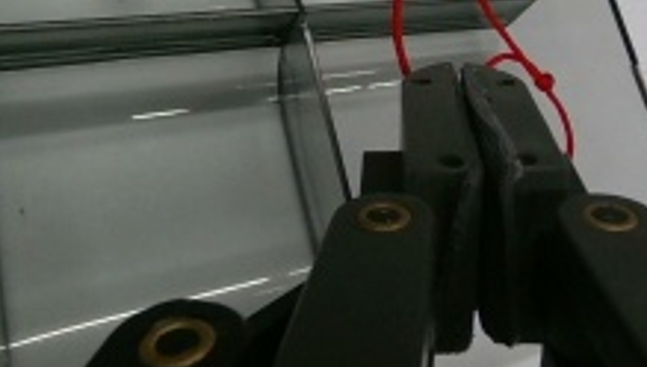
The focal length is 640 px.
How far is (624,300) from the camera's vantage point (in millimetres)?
60

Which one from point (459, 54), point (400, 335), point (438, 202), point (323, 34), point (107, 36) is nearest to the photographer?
point (400, 335)

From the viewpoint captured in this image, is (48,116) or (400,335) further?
(48,116)

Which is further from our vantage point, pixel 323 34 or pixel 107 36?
pixel 323 34

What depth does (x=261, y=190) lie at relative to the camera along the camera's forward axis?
139 mm

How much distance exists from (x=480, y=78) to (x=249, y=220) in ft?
0.19

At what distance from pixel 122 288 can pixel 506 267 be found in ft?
0.25

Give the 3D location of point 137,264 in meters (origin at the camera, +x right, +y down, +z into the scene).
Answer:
(-0.035, 0.015, 0.129)

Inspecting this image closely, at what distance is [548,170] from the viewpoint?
0.08 m

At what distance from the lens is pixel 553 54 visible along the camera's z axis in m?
0.14

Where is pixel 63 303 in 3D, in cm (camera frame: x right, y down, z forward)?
(-4.6, 2.1, 12.4)

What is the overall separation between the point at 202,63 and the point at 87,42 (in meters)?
0.03

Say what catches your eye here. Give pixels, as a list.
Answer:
- clear divided box (110, 28)

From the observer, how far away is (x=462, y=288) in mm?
85

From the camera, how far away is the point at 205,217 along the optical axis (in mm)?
135

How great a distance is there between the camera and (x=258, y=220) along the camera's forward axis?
13.7 centimetres

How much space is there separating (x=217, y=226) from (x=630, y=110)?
88mm

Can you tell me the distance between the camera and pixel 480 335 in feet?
0.48
